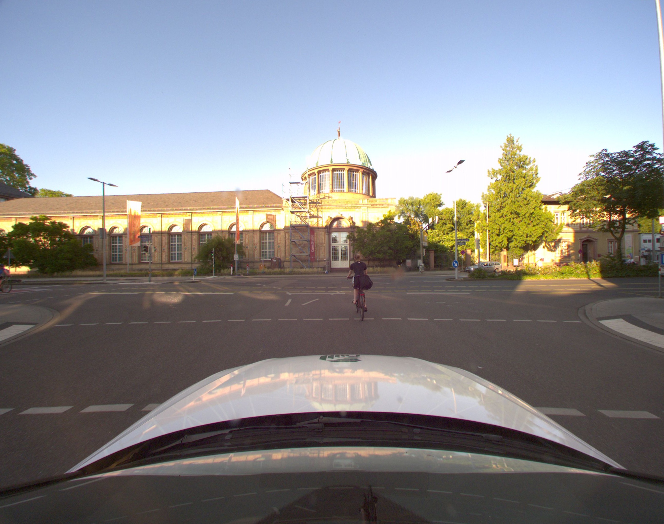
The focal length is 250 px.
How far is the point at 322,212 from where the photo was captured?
3639 cm

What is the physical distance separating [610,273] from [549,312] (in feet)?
59.7

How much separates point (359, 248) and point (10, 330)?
2781 cm

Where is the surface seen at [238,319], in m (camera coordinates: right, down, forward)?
(-2.71, 1.63, 6.87)

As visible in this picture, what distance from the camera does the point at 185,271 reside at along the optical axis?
33.6 metres

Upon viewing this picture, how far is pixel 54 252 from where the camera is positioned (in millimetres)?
36779

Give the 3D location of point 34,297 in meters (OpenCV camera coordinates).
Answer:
(-16.02, 1.94, 13.16)

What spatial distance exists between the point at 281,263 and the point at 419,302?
3004 centimetres

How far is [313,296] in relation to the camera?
11302 mm

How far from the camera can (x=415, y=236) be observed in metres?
38.7

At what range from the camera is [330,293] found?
40.7ft

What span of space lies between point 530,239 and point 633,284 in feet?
74.5

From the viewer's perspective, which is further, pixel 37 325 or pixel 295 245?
pixel 295 245

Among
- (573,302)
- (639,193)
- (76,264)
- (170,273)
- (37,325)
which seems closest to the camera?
(37,325)

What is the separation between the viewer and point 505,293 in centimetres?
1190

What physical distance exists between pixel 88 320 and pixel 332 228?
99.8 ft

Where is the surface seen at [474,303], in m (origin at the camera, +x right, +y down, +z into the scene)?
(5.11, 1.57, 9.20)

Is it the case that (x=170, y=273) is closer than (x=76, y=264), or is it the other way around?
(x=170, y=273)

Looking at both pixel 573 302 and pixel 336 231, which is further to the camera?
pixel 336 231

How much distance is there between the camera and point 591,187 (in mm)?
19405

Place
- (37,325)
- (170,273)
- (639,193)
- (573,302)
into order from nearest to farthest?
(37,325) → (573,302) → (639,193) → (170,273)

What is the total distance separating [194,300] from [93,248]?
4316 cm

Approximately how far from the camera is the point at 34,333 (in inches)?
246
